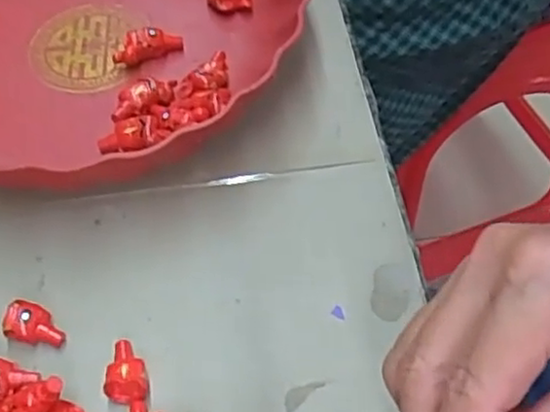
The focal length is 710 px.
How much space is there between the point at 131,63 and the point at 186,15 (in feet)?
0.166

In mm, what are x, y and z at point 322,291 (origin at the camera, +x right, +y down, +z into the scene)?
(21, 38, 313)

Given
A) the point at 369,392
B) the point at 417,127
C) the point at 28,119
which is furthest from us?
the point at 417,127

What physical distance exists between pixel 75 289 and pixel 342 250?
0.401 ft

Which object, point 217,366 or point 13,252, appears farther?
point 13,252

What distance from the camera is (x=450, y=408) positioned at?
0.189 meters

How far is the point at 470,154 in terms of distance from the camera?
3.950ft

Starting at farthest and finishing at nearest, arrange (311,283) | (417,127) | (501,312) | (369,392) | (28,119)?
(417,127), (28,119), (311,283), (369,392), (501,312)

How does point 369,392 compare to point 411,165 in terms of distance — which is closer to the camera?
point 369,392

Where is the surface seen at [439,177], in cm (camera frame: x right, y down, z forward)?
(28.5, -5.0, 122.8)

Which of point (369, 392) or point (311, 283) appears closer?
point (369, 392)

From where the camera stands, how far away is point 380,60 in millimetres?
612

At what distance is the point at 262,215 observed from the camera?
13.27 inches

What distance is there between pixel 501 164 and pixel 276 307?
38.99 inches

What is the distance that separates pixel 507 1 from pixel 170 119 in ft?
1.234

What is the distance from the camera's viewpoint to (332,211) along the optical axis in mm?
337

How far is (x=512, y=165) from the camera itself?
3.986 feet

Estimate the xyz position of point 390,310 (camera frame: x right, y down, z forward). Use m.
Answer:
(0.050, 0.045, 0.306)

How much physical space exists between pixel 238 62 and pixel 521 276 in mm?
236

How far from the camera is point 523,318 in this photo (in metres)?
0.188

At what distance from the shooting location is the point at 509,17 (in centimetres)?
60.9

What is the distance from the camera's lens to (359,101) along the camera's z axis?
1.221ft
